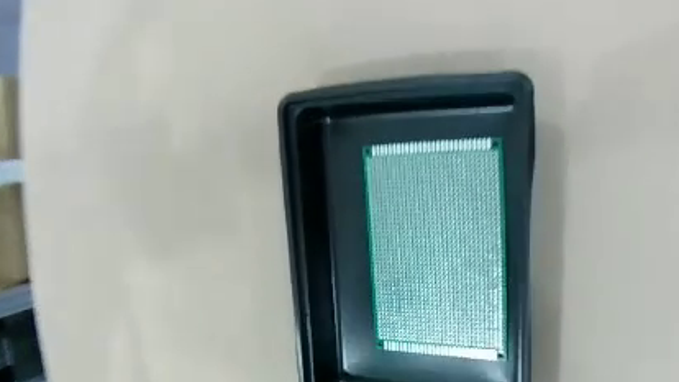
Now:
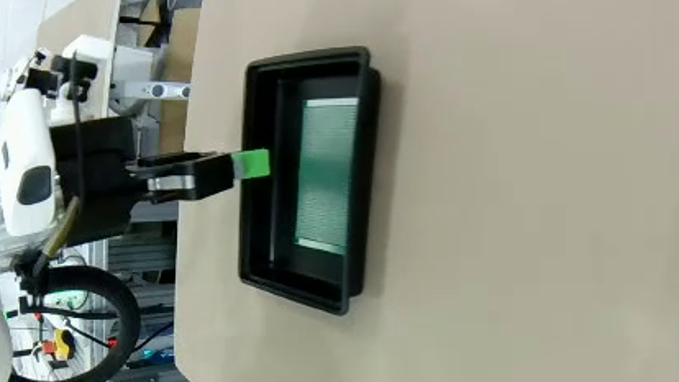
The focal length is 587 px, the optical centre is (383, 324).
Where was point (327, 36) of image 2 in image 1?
[208, 87]
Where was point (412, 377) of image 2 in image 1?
out of view
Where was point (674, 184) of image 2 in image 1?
out of view
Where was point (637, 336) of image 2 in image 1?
[676, 362]
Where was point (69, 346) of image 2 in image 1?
out of view
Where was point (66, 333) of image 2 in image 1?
out of view
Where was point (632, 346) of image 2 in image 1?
[671, 372]
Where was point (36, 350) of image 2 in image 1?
out of view
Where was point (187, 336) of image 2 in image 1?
out of view
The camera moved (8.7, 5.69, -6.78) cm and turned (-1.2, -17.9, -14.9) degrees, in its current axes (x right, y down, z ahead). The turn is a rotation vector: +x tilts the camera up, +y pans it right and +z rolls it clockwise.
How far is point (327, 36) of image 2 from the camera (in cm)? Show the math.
In image 1: (208, 87)
Lens distortion: too large to triangulate
Estimated depth ≈ 43.2 cm
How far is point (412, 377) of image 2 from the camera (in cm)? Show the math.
In image 1: out of view, so can't triangulate
Estimated depth ≈ 41.4 cm
